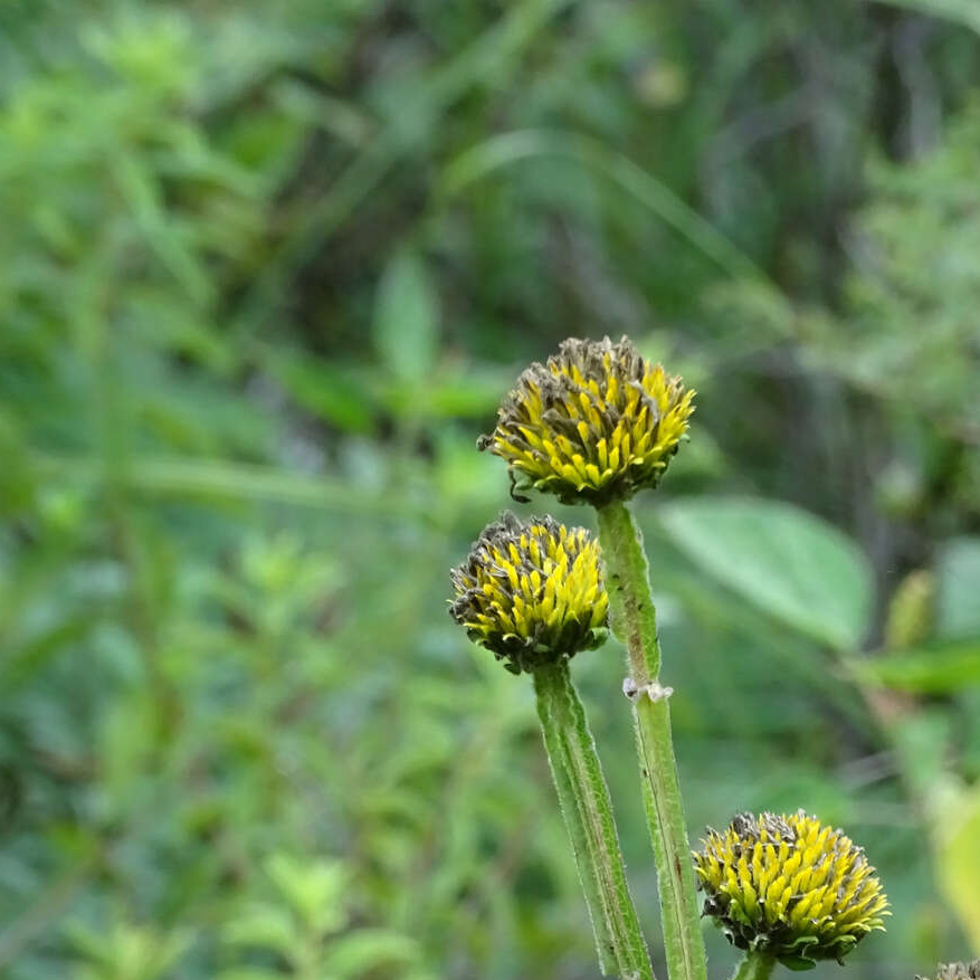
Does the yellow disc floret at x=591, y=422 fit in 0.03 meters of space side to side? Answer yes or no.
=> yes
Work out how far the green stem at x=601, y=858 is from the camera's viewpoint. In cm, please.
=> The green stem at x=601, y=858 sits about 21.7 centimeters away.
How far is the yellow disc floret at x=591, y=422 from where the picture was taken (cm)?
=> 21.6 centimeters, roughly.
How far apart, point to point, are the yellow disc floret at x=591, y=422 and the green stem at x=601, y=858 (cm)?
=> Just about 3.5 centimeters.
